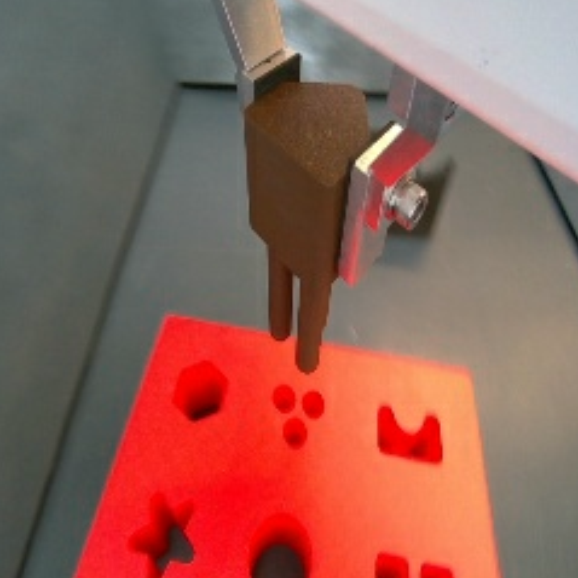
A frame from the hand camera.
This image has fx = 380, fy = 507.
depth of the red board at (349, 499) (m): 0.227
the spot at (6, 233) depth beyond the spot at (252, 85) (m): 0.170
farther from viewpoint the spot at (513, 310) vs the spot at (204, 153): spot at (204, 153)
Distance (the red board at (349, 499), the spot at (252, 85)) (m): 0.185
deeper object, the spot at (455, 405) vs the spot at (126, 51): spot at (126, 51)
